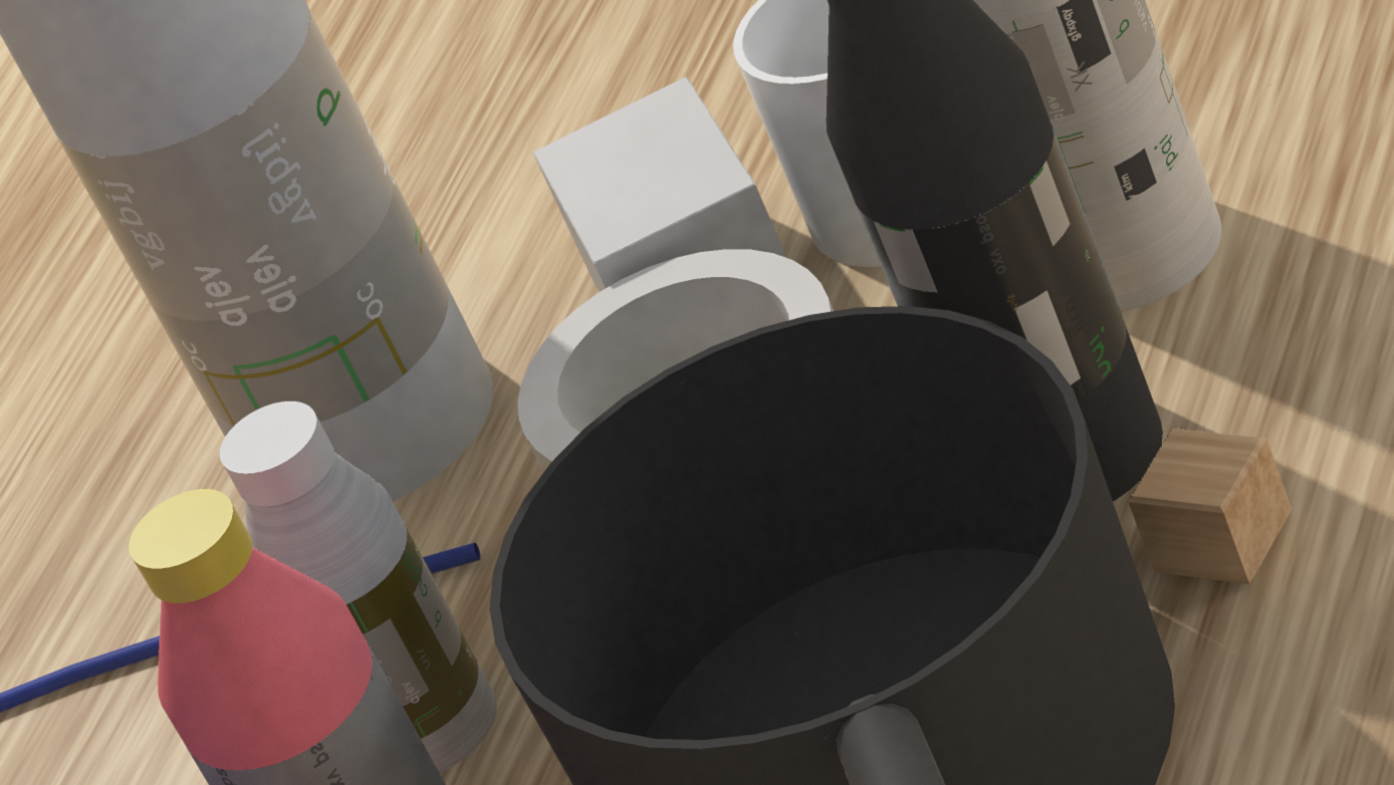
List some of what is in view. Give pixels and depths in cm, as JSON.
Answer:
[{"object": "block", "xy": [1210, 505], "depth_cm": 113.3}]

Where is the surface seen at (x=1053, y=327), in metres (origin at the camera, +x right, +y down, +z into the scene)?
(0.102, -0.019, 1.156)

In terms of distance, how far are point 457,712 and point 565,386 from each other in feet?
0.379

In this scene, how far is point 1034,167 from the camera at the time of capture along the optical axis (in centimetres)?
113.1

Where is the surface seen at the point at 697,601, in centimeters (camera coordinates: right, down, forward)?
(0.0, 6.1, 119.2)

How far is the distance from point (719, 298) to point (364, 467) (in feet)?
0.431

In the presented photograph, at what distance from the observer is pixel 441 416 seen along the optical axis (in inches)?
51.74

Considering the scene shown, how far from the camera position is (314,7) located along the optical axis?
5.172 ft

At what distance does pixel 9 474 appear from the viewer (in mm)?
1406

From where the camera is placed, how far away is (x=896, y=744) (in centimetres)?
100.4

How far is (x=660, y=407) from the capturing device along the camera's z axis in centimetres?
115.9

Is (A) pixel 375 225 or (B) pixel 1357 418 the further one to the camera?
(A) pixel 375 225

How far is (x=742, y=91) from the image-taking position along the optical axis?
4.686ft

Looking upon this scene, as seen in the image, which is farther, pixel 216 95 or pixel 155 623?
pixel 155 623

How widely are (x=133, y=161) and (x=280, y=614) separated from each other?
210 mm

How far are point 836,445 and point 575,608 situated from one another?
9.3 cm

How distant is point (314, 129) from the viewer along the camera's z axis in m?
1.249

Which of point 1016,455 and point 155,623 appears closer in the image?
point 1016,455
